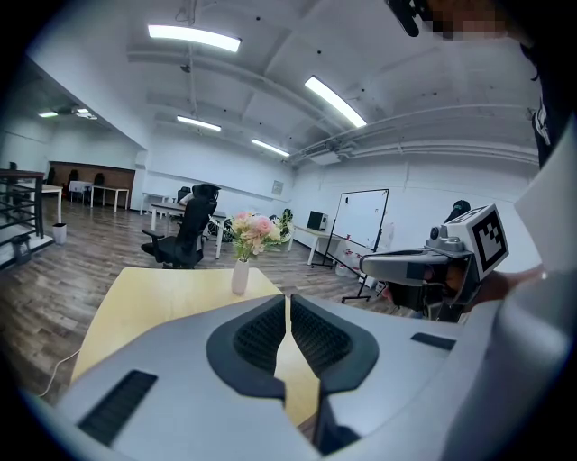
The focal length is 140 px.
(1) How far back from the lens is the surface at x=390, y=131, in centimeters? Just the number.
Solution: 224
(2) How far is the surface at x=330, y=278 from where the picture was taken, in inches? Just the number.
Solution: 104
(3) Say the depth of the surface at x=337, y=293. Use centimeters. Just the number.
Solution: 210
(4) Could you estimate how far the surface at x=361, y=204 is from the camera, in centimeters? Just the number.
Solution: 222
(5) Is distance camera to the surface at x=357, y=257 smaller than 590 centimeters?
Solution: yes
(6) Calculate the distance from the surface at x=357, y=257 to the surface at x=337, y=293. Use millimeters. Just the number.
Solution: 1170
